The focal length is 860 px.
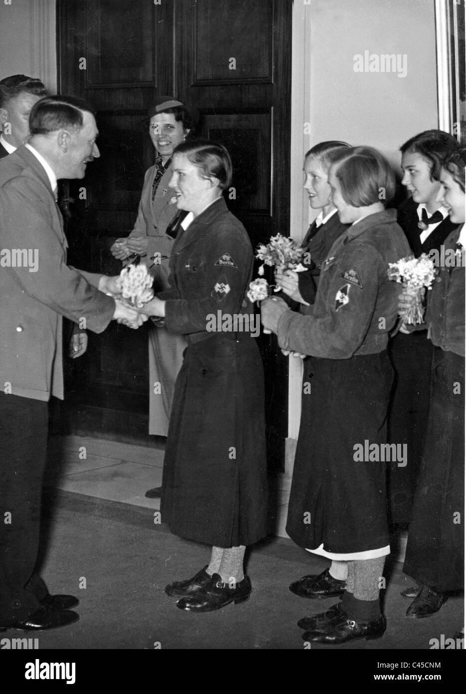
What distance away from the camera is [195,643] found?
313cm

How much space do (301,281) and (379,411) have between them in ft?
2.08

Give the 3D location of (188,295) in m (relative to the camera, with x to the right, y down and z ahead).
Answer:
(-0.18, -0.20, 3.37)

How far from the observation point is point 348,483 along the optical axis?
3145 millimetres

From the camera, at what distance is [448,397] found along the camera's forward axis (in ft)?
10.6

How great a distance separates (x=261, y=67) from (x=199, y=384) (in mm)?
2132

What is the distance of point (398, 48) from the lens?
4.13 metres

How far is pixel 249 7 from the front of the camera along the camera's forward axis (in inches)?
176

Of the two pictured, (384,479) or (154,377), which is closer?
(384,479)

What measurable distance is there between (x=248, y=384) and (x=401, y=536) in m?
1.36

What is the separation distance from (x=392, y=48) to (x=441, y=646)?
9.00 ft

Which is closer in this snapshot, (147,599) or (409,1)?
(147,599)

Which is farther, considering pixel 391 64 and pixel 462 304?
pixel 391 64

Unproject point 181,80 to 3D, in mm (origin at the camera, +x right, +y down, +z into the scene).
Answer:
(-287, -1494, 4812)

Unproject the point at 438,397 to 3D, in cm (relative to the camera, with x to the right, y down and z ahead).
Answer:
(78, 19, 326)

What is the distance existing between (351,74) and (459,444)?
2.18 meters

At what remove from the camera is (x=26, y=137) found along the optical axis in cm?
387

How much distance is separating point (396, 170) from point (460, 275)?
1.50 m

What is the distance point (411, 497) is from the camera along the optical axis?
4098mm

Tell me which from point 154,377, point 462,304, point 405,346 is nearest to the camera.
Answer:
point 462,304

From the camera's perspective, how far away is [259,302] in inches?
137

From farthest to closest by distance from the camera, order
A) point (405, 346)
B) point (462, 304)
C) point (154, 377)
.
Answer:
point (154, 377) → point (405, 346) → point (462, 304)

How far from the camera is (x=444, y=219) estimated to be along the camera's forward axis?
369 centimetres
